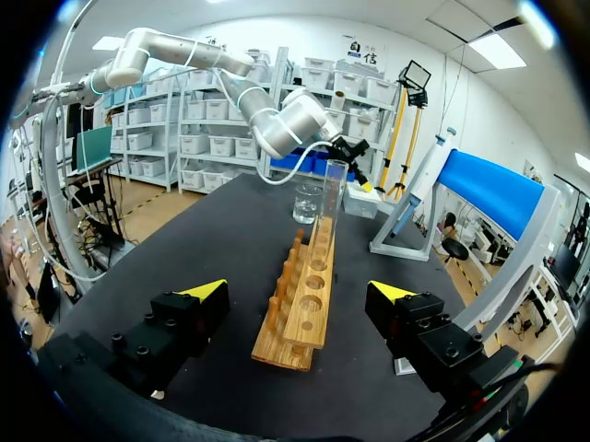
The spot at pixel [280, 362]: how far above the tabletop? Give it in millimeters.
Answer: 15mm
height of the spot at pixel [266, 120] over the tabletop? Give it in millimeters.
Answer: 235mm
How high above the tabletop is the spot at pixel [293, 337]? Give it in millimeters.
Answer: 86mm
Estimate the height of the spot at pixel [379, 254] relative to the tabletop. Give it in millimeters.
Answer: 0mm
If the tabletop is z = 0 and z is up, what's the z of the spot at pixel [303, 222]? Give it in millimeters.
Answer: 0mm
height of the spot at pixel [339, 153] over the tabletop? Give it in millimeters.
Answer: 172mm
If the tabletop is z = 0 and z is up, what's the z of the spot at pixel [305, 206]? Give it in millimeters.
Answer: 47mm
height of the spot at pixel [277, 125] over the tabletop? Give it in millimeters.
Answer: 226mm
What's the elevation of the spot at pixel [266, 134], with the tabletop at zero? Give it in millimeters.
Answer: 200mm
